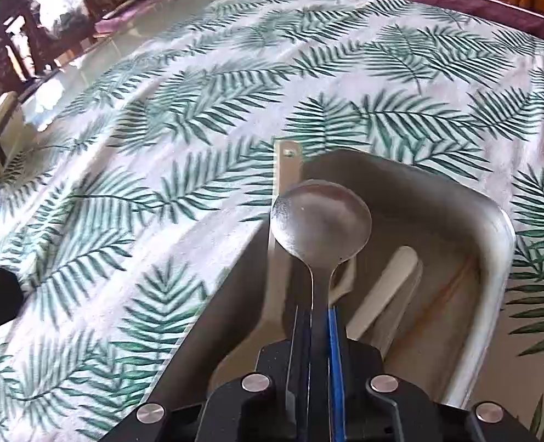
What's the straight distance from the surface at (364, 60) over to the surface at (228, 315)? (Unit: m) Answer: 0.321 m
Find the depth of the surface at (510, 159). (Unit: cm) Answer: 22.8 cm
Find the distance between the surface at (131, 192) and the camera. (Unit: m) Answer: 0.292 m
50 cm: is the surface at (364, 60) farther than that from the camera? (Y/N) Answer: N
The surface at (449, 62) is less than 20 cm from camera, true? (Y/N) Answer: N
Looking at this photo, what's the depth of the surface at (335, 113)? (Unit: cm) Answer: 29.6 cm
